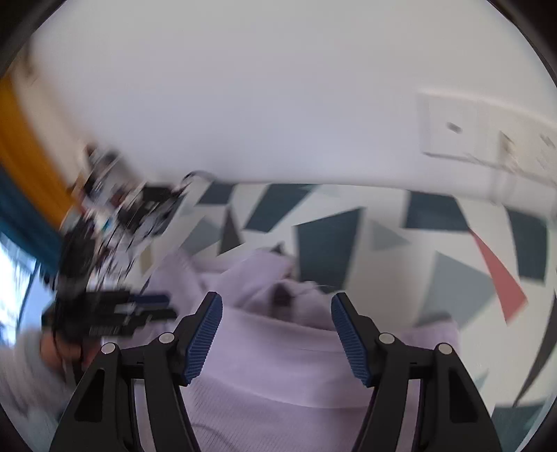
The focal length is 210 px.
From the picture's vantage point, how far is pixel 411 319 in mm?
183

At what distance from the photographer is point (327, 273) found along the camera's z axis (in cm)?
26.1

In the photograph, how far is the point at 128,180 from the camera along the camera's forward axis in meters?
0.677

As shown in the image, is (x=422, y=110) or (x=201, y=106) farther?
(x=201, y=106)

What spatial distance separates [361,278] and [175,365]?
0.225m

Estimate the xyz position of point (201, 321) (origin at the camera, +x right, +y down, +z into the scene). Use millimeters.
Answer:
(-32, 37, 86)

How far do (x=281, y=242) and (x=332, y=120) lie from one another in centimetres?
19.4

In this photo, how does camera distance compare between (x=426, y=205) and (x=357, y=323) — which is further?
(x=426, y=205)

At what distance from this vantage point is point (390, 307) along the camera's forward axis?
0.201 meters

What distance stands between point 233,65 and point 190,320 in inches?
12.78

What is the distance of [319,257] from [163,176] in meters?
0.586

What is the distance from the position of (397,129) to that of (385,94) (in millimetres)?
52

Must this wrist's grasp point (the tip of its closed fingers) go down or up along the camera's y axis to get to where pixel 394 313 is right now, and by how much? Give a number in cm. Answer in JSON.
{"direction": "down", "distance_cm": 4.6}

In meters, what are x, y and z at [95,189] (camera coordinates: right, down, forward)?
(-0.700, -0.186, 0.599)

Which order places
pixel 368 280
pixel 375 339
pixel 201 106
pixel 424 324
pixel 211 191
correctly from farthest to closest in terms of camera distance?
1. pixel 211 191
2. pixel 201 106
3. pixel 368 280
4. pixel 424 324
5. pixel 375 339

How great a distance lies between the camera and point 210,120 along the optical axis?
350 mm

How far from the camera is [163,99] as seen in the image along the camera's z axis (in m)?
0.337

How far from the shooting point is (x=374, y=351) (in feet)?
0.218

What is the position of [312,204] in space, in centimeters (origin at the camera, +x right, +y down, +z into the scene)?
(6.2, -5.3, 34.4)

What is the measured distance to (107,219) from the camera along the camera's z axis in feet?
2.362

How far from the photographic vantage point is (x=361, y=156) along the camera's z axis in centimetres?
28.3

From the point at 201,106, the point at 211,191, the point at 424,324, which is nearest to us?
the point at 424,324

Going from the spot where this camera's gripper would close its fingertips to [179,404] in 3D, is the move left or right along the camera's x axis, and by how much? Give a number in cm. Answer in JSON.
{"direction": "left", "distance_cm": 2.9}

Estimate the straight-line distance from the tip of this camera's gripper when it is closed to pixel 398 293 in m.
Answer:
0.160

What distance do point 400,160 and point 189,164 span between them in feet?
1.556

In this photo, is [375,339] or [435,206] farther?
[435,206]

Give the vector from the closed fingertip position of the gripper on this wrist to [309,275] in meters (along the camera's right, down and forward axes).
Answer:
(0.043, 0.012, 0.140)
